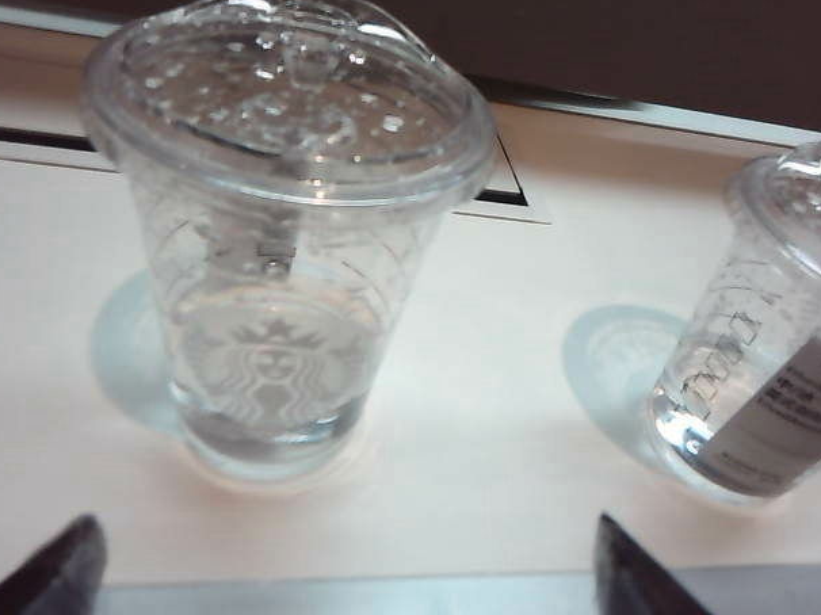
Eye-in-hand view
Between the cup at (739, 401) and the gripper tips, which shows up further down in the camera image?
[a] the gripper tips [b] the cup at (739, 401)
a
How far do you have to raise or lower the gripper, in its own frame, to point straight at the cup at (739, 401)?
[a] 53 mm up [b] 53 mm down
b
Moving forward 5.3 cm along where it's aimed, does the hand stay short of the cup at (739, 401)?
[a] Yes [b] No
a
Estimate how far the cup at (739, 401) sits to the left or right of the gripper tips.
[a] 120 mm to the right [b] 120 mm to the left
a
